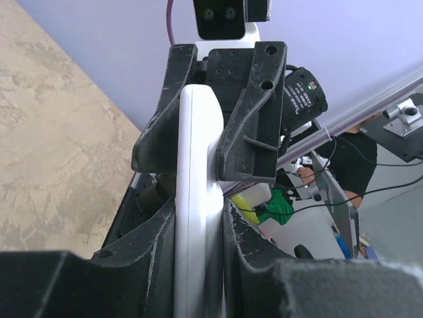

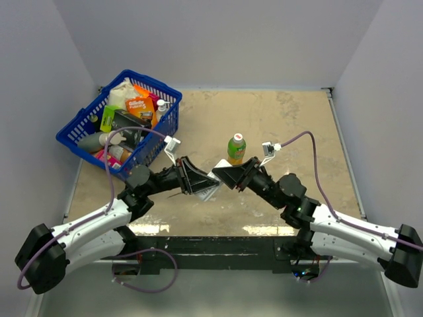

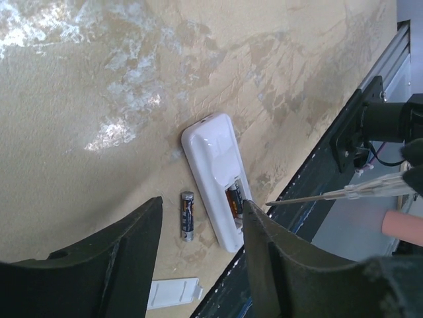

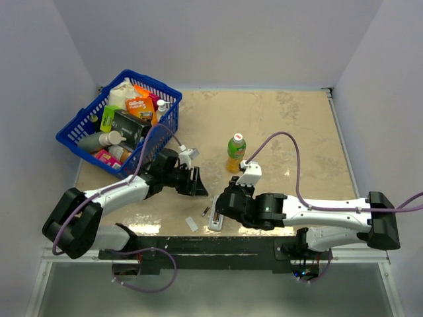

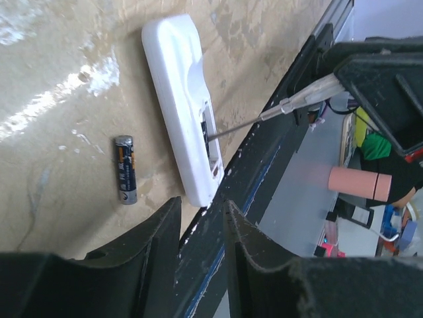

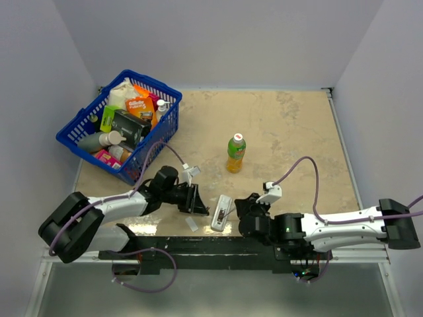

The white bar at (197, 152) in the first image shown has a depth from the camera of 11.5 centimetres.
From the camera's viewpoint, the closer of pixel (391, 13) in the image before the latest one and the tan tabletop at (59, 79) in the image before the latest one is the tan tabletop at (59, 79) in the image before the latest one.
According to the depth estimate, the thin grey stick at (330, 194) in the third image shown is 17.9 centimetres from the camera.
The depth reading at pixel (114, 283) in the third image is 7.4 centimetres.
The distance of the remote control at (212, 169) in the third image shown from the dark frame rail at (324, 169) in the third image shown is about 23.7 centimetres.
